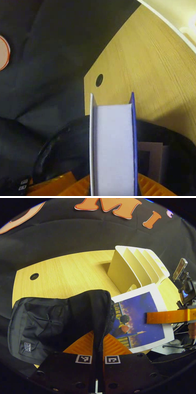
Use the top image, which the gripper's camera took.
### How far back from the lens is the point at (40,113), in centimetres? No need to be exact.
100 centimetres.

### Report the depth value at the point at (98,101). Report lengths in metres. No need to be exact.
0.62 metres.

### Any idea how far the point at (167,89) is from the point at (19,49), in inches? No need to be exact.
22 inches.

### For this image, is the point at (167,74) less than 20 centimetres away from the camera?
Nope.

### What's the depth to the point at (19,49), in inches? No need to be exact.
23 inches.

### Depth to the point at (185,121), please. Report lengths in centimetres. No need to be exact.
26 centimetres.

